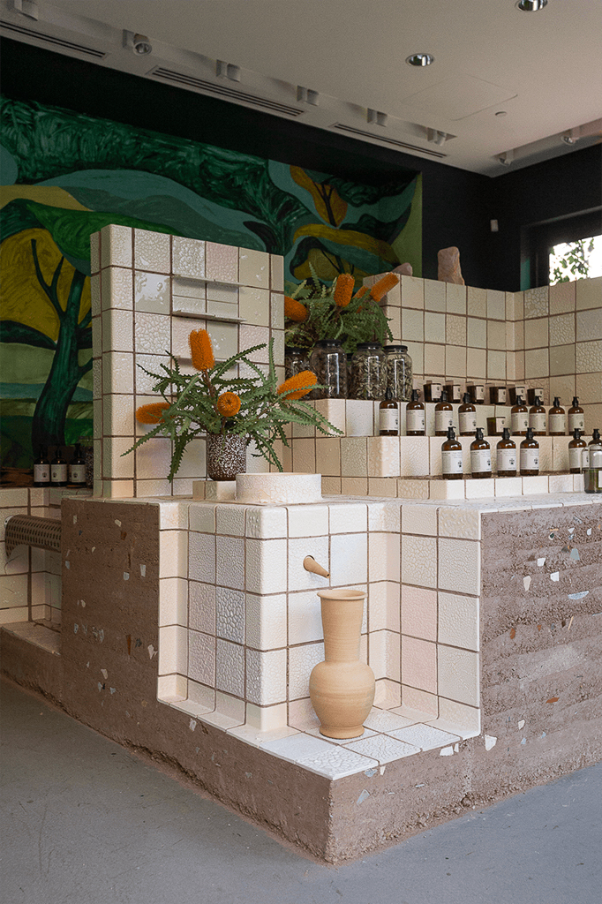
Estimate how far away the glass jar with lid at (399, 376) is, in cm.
303.7
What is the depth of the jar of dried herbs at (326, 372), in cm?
298.2
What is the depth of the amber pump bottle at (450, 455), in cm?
243.8
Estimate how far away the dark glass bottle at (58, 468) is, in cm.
316.8
